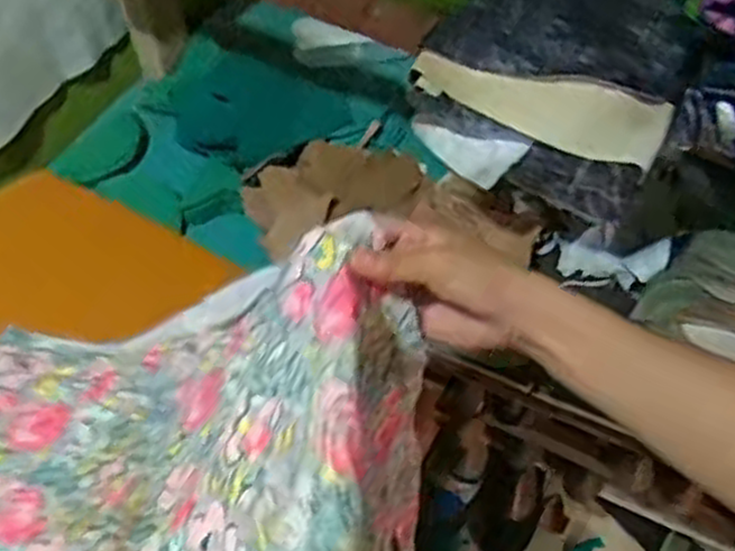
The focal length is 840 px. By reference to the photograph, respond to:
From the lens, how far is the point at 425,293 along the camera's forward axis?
48.8 cm

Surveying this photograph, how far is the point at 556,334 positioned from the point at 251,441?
18.3 centimetres

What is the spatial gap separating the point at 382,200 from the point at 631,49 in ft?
1.095

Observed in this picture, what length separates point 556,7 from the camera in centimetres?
72.0

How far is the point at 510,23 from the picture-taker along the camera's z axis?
70.6 centimetres

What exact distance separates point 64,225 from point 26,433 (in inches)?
10.10

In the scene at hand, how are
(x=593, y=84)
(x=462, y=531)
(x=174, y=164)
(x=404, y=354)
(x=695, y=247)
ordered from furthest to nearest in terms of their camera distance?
1. (x=462, y=531)
2. (x=174, y=164)
3. (x=695, y=247)
4. (x=593, y=84)
5. (x=404, y=354)

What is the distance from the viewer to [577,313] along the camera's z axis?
46.9 centimetres

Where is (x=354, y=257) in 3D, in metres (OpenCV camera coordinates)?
(-0.006, -0.009, 0.465)

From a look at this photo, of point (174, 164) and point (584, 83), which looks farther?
point (174, 164)

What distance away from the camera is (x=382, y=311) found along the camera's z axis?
50.1 centimetres

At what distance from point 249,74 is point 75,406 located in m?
0.494

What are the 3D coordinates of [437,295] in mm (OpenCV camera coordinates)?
(40, 12, 481)

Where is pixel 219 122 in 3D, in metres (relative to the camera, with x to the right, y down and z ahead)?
(-0.164, -0.171, 1.003)

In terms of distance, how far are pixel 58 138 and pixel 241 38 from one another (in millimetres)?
249

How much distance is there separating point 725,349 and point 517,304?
0.389 m

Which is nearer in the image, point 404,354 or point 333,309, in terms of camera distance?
point 333,309

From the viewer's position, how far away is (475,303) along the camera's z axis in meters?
0.479

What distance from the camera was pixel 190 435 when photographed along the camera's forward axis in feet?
1.876

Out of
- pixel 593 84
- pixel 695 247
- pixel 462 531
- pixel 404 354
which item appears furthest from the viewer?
pixel 462 531

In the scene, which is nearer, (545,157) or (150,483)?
(150,483)

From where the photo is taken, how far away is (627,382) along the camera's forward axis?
443 millimetres

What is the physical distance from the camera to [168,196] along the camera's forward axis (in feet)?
3.116
